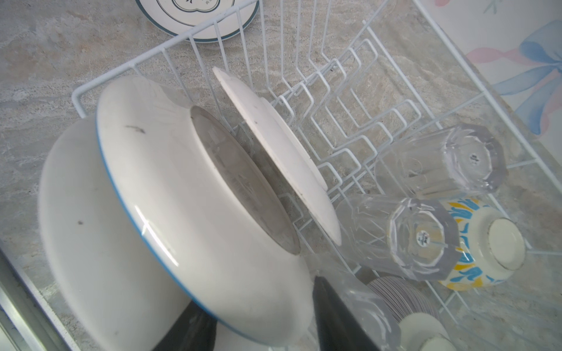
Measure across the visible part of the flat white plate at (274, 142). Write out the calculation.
Physical size ≈ 11.8 cm
Edge pixels: (233, 76), (339, 227)
Apparent size = sqrt((339 - 233)^2 + (227 - 76)^2) = 184 px
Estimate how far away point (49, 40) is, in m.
0.263
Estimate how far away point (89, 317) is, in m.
0.068
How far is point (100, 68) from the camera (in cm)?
26.6
